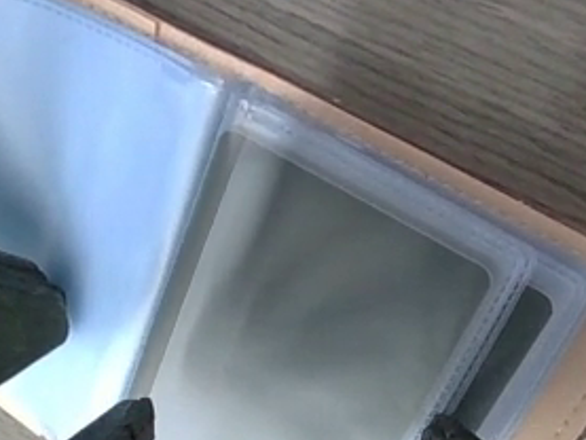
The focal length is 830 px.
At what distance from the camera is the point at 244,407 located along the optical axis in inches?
6.35

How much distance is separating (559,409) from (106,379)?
3.73 inches

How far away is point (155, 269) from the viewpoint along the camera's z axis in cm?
16.4

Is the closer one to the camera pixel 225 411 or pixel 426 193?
pixel 426 193

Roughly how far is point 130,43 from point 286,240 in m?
0.04

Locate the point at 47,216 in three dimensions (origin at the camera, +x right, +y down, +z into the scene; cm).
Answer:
(-5.1, 0.0, 17.2)

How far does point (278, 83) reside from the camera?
15.3 cm

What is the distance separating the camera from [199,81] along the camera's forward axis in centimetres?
15.1

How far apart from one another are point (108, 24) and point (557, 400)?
0.345 ft

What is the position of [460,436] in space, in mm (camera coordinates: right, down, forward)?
(25, 33, 123)

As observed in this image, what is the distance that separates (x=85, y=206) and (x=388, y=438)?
7.5cm

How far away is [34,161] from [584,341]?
0.11 meters

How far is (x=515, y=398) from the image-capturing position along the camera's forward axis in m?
0.14

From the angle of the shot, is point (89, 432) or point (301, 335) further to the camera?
point (301, 335)

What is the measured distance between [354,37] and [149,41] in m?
0.04

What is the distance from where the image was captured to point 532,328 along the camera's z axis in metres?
0.14

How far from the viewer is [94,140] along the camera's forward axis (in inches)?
6.40

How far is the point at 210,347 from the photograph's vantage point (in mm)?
162

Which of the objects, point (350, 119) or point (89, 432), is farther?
point (350, 119)

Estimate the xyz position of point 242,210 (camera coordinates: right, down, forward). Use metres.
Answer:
(-0.009, -0.001, 0.153)

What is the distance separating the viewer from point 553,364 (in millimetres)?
143
